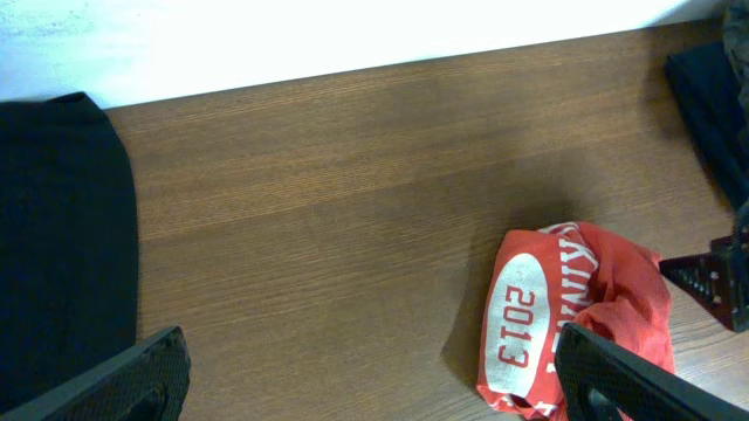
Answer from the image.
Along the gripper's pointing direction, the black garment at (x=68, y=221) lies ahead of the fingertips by 0.251 m.
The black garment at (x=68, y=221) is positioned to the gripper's left.
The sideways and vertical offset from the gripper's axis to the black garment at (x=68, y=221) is 0.298 m left and 0.098 m down.
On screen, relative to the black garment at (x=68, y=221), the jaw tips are lower.
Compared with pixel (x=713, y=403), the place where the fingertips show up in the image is higher.
